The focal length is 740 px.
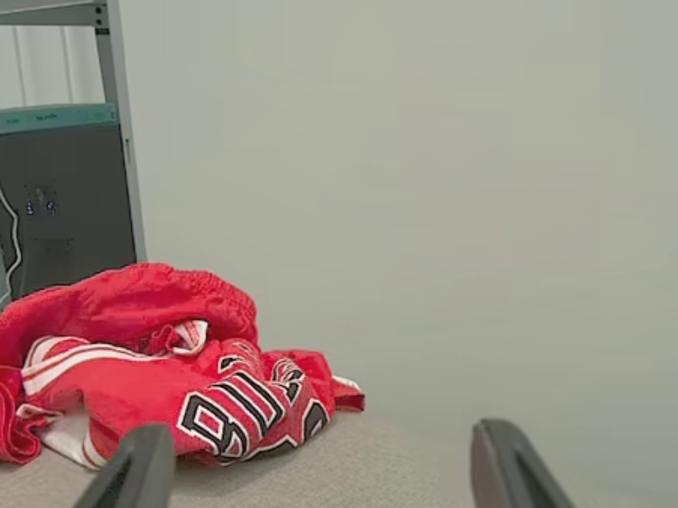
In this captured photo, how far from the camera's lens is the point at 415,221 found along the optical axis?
0.756 meters

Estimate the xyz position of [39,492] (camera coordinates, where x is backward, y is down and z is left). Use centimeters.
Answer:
(-39.2, 13.1, 16.4)

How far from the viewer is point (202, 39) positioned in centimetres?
87.9

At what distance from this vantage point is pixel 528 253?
2.257 ft

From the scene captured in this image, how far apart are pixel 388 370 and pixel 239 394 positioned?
0.424 meters

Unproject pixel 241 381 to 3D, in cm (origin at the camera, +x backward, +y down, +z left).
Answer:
(-41.5, 7.2, 5.6)

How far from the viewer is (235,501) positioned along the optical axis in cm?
38.4

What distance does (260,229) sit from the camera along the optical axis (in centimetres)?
89.2

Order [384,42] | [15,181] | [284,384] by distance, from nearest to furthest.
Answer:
[284,384]
[384,42]
[15,181]

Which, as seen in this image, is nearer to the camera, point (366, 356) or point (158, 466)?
point (158, 466)

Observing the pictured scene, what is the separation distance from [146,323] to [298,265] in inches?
15.54

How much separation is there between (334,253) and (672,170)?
356 mm

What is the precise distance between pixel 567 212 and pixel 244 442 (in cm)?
38.7

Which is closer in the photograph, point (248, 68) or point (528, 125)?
point (528, 125)

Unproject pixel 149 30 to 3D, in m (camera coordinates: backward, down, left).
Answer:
(-0.931, -0.273, 0.235)

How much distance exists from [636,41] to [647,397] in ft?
0.964

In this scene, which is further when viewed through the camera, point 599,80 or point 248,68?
point 248,68

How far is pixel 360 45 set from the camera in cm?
75.2

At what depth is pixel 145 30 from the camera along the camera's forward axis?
3.065 feet

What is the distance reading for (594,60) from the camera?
2.038ft

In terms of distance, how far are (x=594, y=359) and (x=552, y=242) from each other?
11.1cm

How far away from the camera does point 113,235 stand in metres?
1.898

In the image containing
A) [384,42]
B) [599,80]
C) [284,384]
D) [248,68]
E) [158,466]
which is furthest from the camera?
[248,68]
